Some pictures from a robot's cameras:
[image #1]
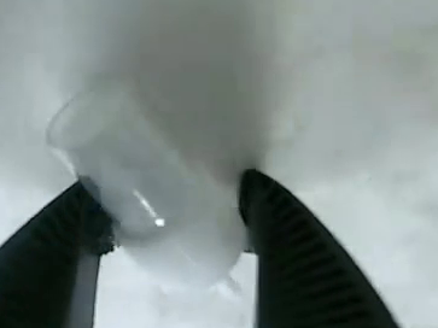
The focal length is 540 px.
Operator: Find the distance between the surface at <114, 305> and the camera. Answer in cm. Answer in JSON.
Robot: {"answer_cm": 16.2}
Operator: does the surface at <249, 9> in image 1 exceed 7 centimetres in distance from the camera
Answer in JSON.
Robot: {"answer": true}
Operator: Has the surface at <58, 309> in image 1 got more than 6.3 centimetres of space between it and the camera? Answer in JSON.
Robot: {"answer": true}
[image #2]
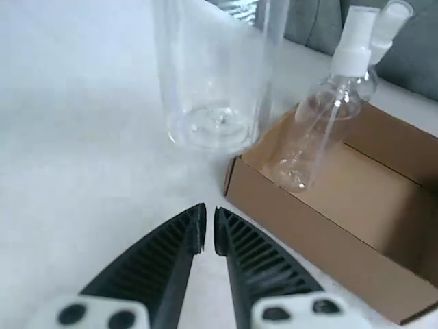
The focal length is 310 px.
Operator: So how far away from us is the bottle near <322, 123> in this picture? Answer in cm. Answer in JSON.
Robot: {"answer_cm": 25.1}
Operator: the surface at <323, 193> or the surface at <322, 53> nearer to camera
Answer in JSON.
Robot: {"answer": "surface at <323, 193>"}
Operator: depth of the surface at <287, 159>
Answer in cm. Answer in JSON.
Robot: {"answer_cm": 29.9}
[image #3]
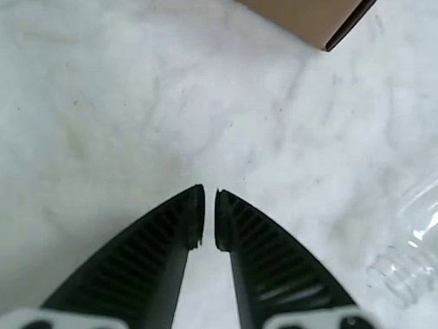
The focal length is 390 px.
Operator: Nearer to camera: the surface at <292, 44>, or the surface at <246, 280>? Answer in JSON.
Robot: {"answer": "surface at <246, 280>"}
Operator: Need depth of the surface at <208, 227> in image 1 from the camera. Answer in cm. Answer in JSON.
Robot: {"answer_cm": 12.9}
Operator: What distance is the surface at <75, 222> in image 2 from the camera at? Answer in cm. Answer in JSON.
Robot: {"answer_cm": 23.5}
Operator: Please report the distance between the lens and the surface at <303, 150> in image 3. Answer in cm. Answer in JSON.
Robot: {"answer_cm": 17.2}
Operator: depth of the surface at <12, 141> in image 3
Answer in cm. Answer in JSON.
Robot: {"answer_cm": 16.2}
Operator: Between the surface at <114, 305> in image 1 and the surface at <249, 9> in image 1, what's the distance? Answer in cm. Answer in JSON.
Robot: {"answer_cm": 9.5}
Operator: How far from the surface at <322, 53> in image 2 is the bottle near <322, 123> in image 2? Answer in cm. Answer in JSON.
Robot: {"answer_cm": 32.2}
